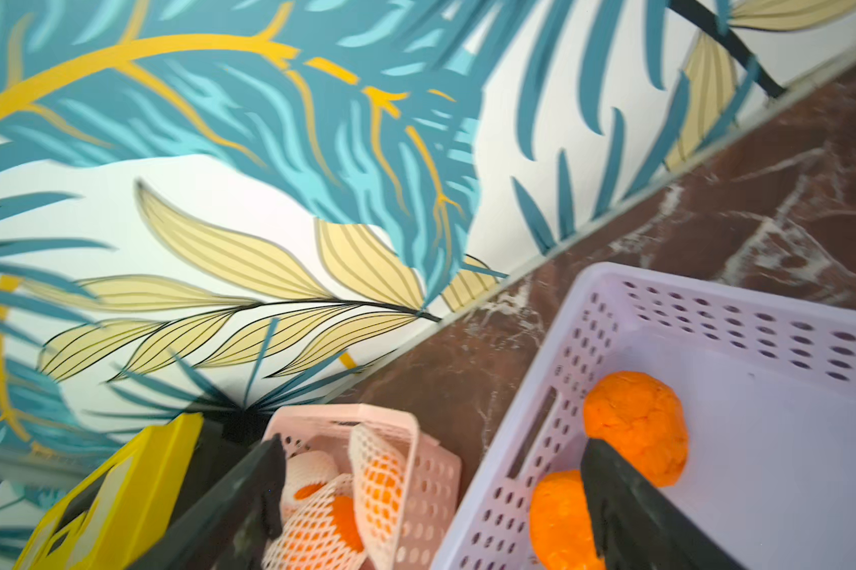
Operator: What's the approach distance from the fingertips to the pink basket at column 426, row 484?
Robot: About 117 mm, forward only.
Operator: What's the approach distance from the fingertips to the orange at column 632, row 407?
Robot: About 93 mm, forward only.
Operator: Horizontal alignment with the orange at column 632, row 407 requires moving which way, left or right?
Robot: Should be right.
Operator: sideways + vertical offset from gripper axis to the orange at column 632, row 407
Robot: The gripper should go 127 mm to the right and 85 mm down.
